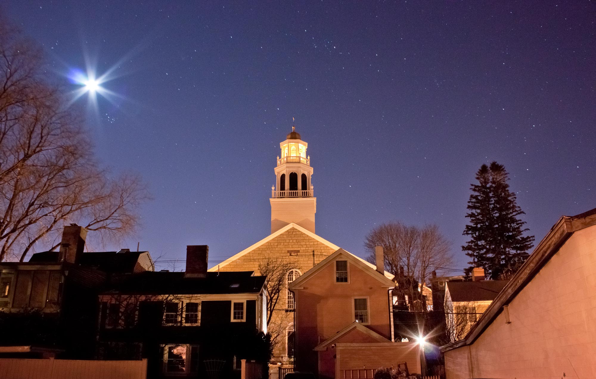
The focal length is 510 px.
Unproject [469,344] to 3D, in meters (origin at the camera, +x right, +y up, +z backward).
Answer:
(5.53, -5.01, -16.44)

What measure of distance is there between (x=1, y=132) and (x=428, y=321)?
111ft

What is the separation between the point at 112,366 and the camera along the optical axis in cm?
1895

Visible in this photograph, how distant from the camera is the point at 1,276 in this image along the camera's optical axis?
2692 centimetres

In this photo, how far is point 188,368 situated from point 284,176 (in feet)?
94.9

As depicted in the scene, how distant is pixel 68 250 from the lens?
97.4 feet

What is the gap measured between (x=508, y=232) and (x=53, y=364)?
5152 cm

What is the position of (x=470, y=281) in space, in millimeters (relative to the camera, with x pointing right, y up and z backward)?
(16598, -8867, -49250)

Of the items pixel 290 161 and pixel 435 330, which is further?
pixel 290 161

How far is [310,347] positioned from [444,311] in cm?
1550

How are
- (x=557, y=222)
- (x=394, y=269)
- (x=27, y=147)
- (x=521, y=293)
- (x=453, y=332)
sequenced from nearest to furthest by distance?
(x=557, y=222)
(x=521, y=293)
(x=27, y=147)
(x=453, y=332)
(x=394, y=269)

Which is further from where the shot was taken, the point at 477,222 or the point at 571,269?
the point at 477,222

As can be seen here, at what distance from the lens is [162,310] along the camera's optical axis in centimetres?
2858

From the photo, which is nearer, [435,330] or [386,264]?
[435,330]

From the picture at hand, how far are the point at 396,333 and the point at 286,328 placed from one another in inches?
336

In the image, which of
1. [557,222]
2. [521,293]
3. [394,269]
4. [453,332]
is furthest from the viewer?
[394,269]

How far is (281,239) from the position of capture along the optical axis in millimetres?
43906

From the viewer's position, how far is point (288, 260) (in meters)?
43.1

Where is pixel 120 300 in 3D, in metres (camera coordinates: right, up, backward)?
(-9.87, -6.17, -28.45)

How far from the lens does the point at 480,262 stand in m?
57.9

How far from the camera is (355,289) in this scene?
30.9 meters

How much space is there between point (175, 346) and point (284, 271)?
1500 centimetres

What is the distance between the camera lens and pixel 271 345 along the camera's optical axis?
104ft
